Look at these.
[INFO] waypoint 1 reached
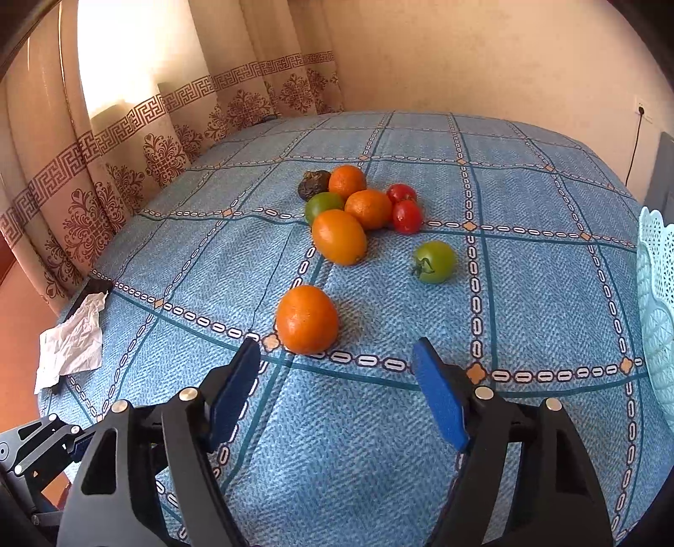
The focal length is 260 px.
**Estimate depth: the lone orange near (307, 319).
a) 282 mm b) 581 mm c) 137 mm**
c

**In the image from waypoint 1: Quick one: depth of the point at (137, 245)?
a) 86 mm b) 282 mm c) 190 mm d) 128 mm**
b

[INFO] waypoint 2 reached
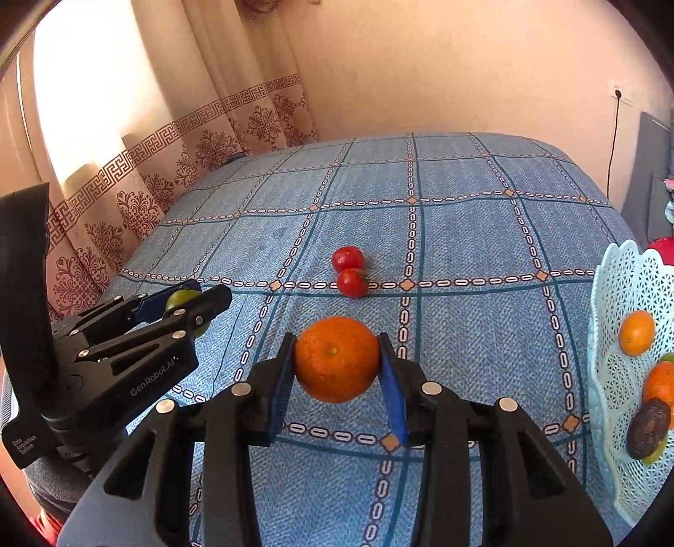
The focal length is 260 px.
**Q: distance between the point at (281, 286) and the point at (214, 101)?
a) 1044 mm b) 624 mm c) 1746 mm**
b

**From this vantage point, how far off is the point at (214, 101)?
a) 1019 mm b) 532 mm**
b

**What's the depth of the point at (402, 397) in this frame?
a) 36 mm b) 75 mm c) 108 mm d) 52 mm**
b

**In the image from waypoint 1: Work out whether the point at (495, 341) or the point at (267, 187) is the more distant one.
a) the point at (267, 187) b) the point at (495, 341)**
a

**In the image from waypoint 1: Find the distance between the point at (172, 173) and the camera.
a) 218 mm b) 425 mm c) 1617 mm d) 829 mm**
b

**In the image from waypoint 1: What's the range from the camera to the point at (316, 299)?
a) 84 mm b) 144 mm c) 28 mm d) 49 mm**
b

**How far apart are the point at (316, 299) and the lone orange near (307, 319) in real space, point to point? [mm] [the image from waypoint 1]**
13 mm

